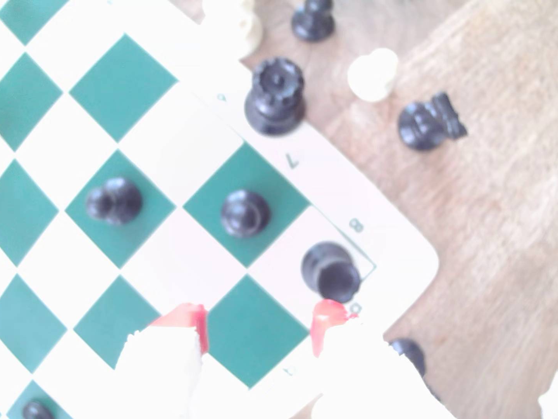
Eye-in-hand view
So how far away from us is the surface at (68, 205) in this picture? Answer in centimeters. Roughly 18.7 cm from the viewpoint.
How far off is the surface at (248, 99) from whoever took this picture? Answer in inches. Close to 7.0 in.
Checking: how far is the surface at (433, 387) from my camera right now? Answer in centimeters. The camera is 19.2 cm from the surface at (433, 387).
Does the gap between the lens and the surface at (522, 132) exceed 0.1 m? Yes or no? yes
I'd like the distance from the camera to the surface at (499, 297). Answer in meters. I'd say 0.194 m.
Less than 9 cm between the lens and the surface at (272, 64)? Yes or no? no
